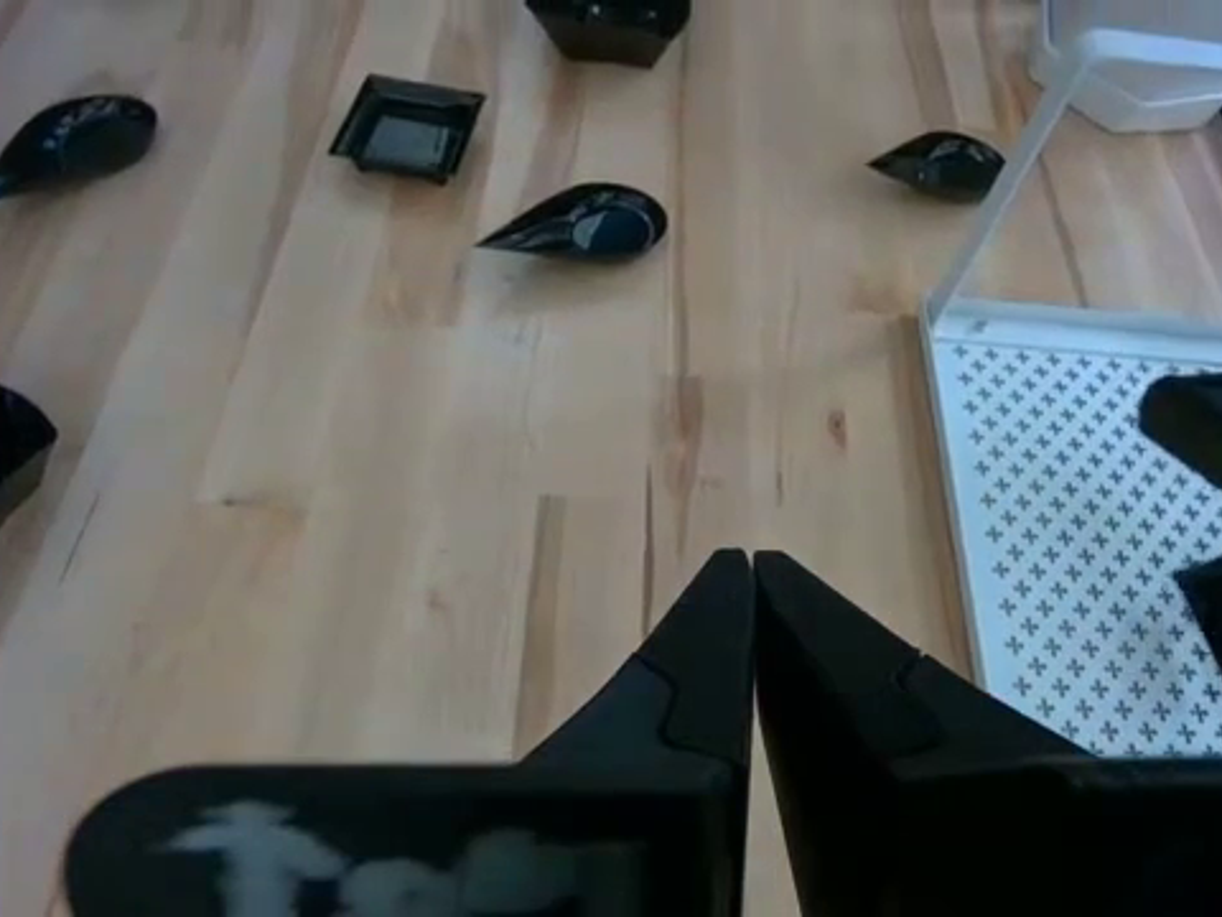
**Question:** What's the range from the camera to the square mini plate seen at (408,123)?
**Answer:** 16.5 inches

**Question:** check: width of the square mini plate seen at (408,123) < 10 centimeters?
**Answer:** yep

